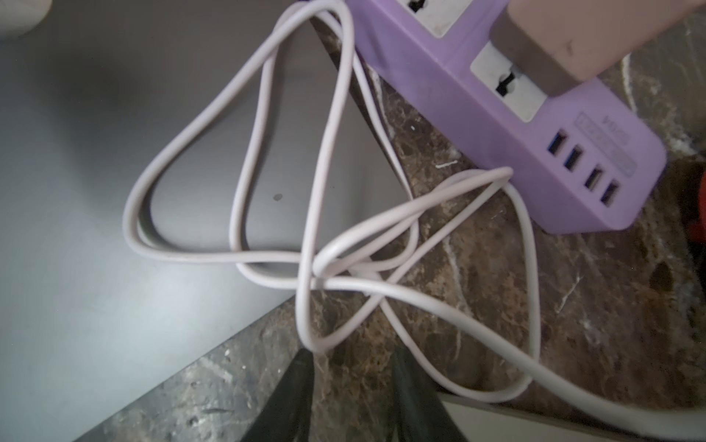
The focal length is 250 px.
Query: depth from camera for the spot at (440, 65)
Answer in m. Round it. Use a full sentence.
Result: Measured from the camera, the spot at (440, 65) is 0.10 metres away.
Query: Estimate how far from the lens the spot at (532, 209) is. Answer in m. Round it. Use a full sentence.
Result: From the lens, the spot at (532, 209) is about 0.13 metres away.
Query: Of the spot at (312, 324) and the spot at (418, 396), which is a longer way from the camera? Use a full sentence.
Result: Checking the spot at (312, 324) against the spot at (418, 396), the farther from the camera turns out to be the spot at (312, 324).
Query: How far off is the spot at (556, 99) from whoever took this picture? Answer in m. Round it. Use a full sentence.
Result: The camera is separated from the spot at (556, 99) by 0.11 metres.
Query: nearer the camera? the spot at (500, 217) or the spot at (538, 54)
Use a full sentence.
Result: Between the spot at (500, 217) and the spot at (538, 54), the one more in the foreground is the spot at (538, 54).
